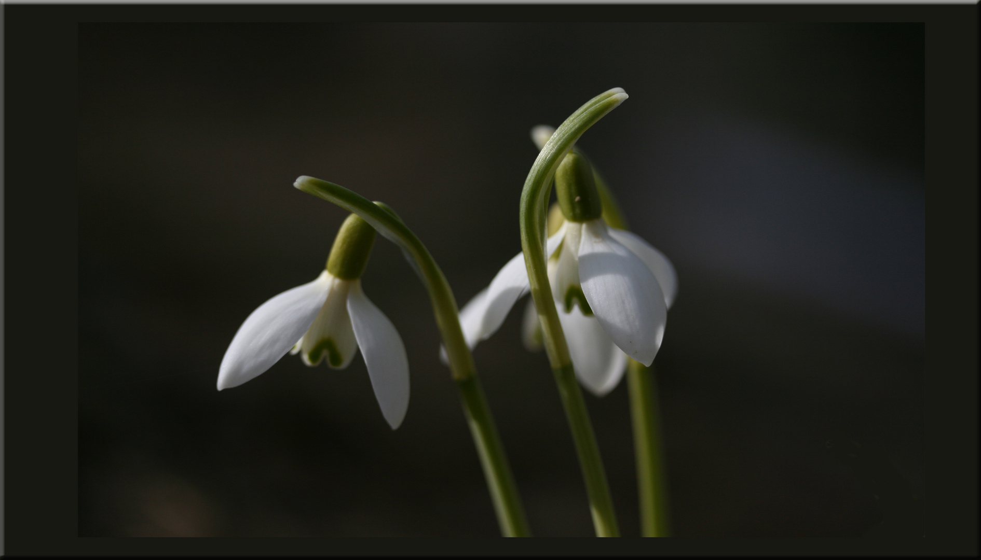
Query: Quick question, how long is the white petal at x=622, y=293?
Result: I'd say 17 millimeters.
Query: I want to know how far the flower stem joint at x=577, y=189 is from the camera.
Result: Its depth is about 87 millimeters.
